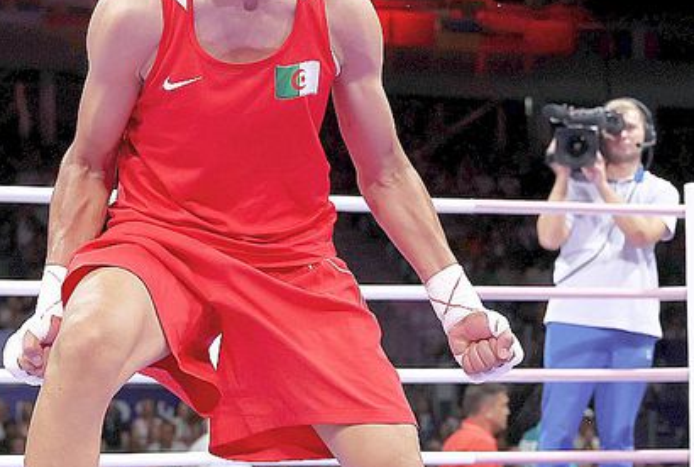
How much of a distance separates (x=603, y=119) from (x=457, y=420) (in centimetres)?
726

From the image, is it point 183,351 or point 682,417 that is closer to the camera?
point 183,351

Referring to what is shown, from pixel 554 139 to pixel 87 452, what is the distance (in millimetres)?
2351

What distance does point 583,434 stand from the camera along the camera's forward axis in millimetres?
10074

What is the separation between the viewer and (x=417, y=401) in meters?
11.3

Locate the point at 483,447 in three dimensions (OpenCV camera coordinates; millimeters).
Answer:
(519, 820, 6115)

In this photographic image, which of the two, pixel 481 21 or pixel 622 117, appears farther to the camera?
pixel 481 21

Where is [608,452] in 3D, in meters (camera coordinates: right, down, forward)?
(0.57, 0.48, 3.51)

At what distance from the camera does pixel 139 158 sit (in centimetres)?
194

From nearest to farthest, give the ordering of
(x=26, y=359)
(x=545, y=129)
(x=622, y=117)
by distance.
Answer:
(x=26, y=359)
(x=622, y=117)
(x=545, y=129)

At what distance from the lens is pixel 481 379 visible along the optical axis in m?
2.03

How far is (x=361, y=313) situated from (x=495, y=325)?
17cm

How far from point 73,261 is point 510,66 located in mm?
11031

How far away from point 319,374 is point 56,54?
10193mm

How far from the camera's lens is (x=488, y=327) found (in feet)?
6.42

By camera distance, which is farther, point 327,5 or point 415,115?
point 415,115

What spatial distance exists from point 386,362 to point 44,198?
153 centimetres

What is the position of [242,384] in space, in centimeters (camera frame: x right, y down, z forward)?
(-12, 18, 183)

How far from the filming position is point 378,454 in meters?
1.81

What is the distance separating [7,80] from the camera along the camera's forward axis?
1293 cm

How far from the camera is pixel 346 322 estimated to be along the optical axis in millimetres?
1901

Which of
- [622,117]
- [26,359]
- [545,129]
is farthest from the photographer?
[545,129]

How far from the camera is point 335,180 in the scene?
13050mm
